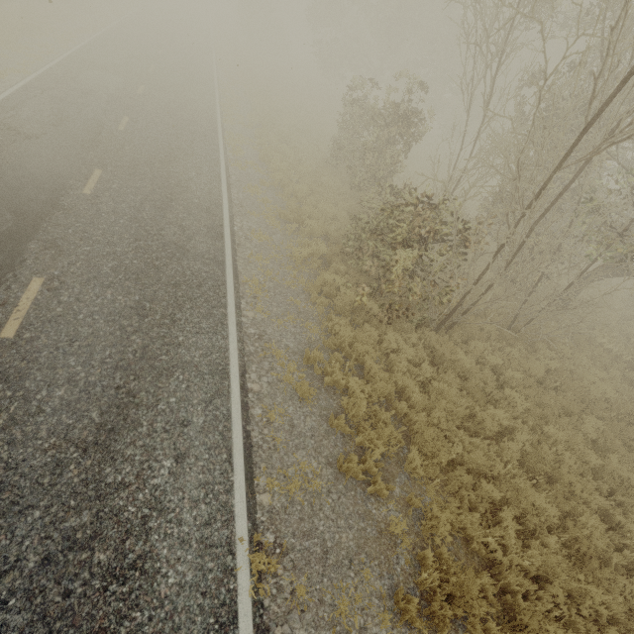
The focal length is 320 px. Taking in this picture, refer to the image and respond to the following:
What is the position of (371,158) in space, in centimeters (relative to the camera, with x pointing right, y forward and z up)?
(225, 1296, 650)

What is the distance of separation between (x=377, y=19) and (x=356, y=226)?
84.4ft

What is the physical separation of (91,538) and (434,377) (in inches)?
278

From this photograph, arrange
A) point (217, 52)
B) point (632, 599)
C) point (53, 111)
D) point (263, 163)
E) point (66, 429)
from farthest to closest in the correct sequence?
point (217, 52) > point (263, 163) > point (53, 111) > point (632, 599) > point (66, 429)

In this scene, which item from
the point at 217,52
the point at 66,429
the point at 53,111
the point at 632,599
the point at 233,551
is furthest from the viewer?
the point at 217,52

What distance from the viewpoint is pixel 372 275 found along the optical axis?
32.9ft

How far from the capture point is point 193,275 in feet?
25.1

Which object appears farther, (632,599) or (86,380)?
(632,599)

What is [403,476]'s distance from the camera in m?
5.99

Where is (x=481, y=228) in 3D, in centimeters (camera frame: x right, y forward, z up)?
(392, 754, 211)

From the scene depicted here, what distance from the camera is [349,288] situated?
348 inches

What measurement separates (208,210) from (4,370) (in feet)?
22.1

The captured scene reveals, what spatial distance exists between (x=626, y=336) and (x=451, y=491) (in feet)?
43.5

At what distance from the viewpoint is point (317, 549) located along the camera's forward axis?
4.73m

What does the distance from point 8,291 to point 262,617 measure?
6.70 meters

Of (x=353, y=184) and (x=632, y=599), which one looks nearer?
(x=632, y=599)

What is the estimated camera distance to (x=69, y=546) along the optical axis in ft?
12.3

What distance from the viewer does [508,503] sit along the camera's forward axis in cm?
630

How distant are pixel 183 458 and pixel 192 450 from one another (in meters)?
0.17

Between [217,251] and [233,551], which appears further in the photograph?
[217,251]

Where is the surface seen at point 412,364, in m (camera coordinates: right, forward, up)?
(2.57, 8.53, -1.27)

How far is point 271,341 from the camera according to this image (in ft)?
23.9
